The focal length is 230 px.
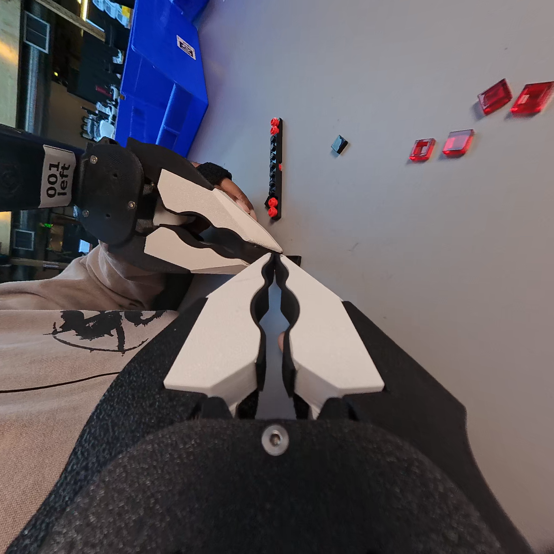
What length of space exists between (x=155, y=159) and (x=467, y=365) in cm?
21.0

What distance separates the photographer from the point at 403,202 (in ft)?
0.363

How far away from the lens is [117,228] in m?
0.176

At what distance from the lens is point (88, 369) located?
0.220m

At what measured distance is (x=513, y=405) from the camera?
0.075 metres

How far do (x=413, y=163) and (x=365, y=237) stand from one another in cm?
3.9

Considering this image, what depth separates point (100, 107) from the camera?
356.8cm

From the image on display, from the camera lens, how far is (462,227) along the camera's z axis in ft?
0.300

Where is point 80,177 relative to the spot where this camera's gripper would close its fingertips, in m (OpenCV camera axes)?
(-0.146, -0.059, 0.020)

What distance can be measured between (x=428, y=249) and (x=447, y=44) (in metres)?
0.093

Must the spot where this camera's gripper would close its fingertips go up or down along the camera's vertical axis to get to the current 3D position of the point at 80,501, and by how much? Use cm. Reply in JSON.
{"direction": "down", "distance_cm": 5.5}

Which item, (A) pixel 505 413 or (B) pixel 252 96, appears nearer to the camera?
(A) pixel 505 413

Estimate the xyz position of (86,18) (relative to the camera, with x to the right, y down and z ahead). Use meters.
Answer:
(-3.688, -5.015, 4.511)

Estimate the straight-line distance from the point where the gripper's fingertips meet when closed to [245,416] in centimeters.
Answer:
12.5

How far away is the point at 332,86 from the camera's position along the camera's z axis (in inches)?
6.13

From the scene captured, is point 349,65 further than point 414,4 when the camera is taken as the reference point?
Yes

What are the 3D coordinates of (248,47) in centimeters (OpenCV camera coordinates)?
(-3.3, -26.6, 26.9)

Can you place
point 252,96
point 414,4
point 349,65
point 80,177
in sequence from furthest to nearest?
point 252,96, point 80,177, point 349,65, point 414,4

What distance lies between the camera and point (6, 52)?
437.3cm

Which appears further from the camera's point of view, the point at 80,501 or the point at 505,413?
the point at 505,413

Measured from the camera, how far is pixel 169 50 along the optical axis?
338 millimetres

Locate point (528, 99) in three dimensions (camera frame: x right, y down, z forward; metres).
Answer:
(0.087, -0.061, 0.080)

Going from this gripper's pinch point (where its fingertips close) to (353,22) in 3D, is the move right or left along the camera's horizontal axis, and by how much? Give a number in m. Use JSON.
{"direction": "right", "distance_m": 0.049}

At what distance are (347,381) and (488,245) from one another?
73mm

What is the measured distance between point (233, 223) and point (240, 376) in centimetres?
11.8

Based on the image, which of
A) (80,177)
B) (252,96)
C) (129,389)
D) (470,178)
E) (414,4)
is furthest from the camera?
(252,96)

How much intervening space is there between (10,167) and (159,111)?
57.5 centimetres
